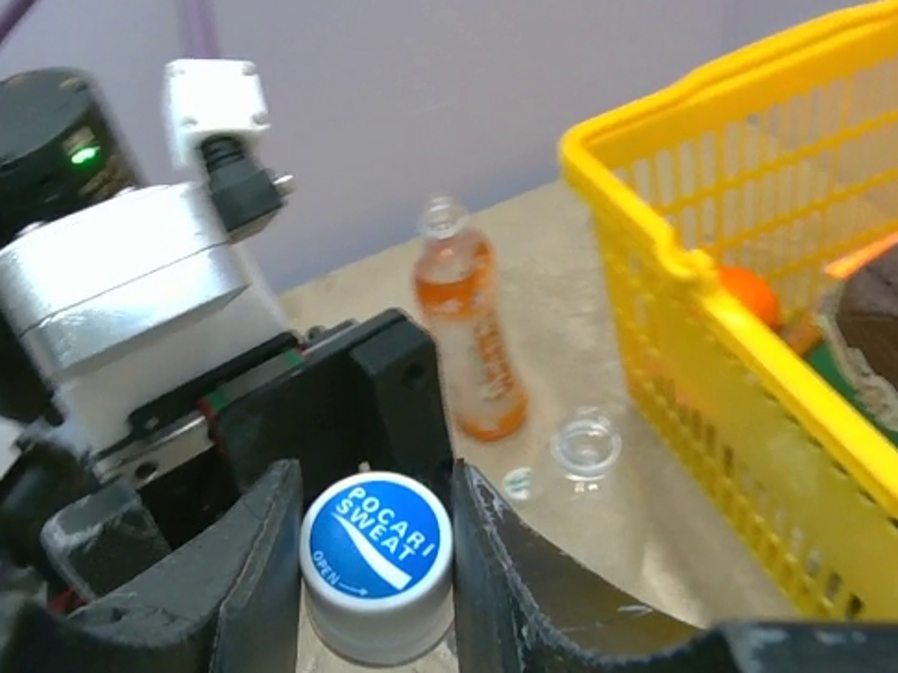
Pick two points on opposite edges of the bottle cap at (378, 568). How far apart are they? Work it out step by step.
Real size ~ 1.8 cm
Edge pixels: (302, 568), (451, 568)
Size in pixels = 451 - 302 = 149 px
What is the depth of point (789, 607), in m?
0.461
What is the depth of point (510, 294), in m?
0.711
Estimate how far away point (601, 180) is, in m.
0.405
